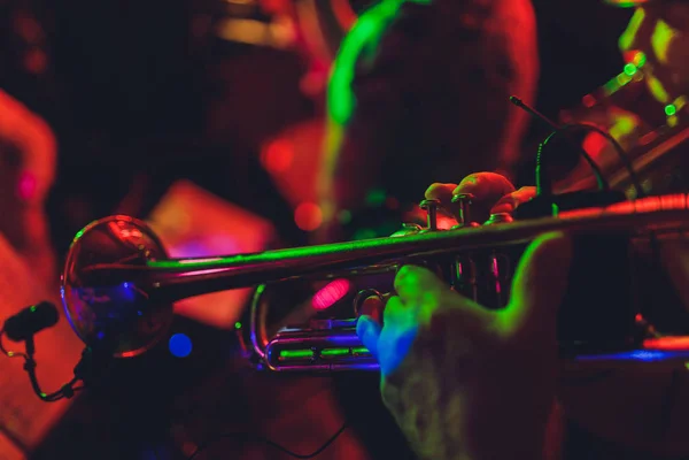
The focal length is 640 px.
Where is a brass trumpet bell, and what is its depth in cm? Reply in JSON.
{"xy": [114, 301], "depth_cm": 55.5}
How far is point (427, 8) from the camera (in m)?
0.699
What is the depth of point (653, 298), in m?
0.527
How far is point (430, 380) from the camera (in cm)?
38.2
